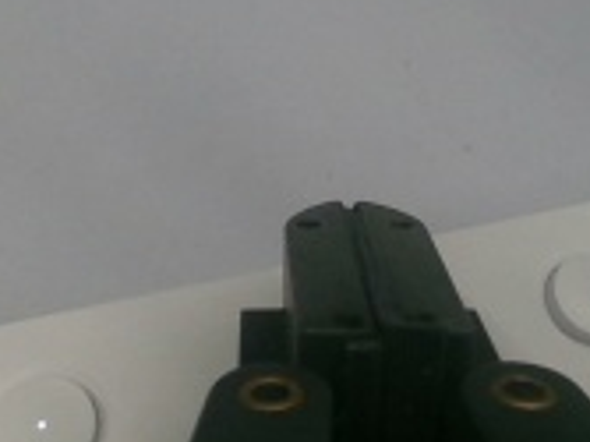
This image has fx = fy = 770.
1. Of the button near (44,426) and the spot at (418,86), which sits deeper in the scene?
spot at (418,86)
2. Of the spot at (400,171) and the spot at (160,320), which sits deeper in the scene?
spot at (400,171)
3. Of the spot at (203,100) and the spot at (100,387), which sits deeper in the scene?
spot at (203,100)
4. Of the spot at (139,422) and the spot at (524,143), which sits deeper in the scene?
spot at (524,143)
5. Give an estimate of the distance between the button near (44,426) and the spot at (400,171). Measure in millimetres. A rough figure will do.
95
